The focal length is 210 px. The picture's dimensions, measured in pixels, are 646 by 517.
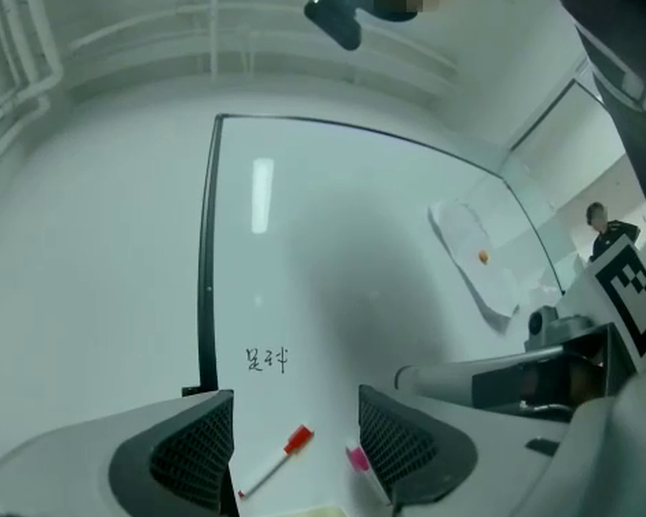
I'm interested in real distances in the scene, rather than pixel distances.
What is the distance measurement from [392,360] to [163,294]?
31.2 centimetres

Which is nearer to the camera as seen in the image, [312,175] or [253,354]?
[253,354]

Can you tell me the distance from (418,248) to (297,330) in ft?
0.88

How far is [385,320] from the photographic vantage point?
282 mm

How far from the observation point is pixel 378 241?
0.35m

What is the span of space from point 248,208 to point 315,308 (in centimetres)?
18.3

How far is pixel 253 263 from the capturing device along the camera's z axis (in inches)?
10.45

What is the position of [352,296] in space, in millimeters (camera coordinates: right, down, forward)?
(42, 52, 285)

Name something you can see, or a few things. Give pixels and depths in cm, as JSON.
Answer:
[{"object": "red marker", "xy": [268, 465], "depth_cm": 15.2}, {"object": "small handwritten scribble", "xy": [266, 360], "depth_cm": 21.1}, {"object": "pink marker", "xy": [357, 460], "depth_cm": 17.5}]

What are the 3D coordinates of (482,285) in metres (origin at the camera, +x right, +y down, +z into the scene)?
(0.330, 0.045, 0.380)

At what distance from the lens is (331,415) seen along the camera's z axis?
0.20 metres

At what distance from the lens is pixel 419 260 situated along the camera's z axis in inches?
14.16

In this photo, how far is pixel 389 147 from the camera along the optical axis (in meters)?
0.54

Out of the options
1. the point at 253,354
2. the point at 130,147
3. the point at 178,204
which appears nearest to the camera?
the point at 253,354

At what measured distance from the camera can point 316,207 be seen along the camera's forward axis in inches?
13.63

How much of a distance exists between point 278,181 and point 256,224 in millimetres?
105

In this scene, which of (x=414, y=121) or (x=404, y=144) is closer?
(x=404, y=144)

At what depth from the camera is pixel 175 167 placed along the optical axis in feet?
1.02
